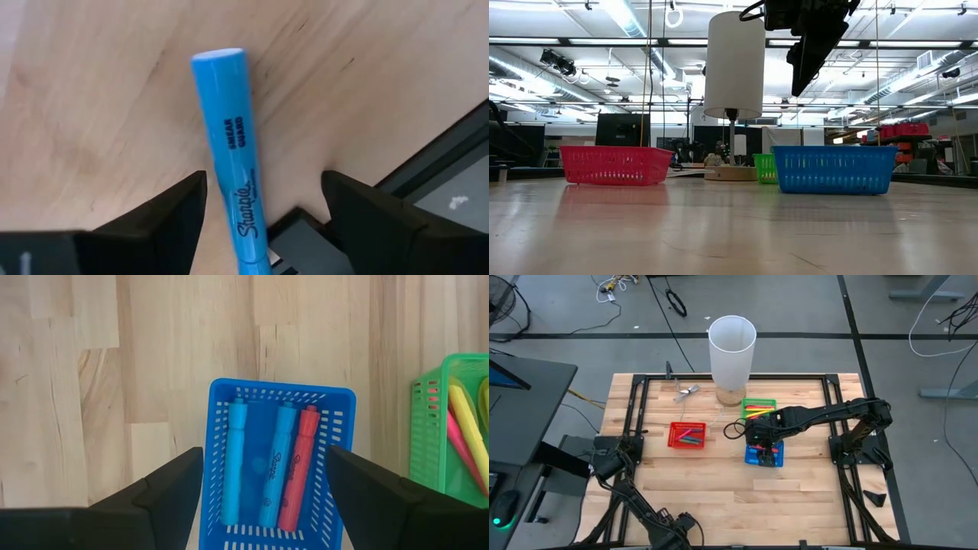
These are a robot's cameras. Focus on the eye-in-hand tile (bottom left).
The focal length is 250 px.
Q: how far is the yellow marker at (x=467, y=424) off the gripper centerline, left or right?
A: Right by 19.6 centimetres.
Q: remaining TCP advance to the pink marker at (x=458, y=451)?
A: 11.3 centimetres.
Q: Which way is the pink marker at (x=458, y=451) from the fingertips, left or right, and how far?
A: Right by 19.8 centimetres.
Q: How far in front of the tool tip does the yellow marker at (x=467, y=424) sit along the approach axis, ignoring sideways offset?
A: 11.1 centimetres.
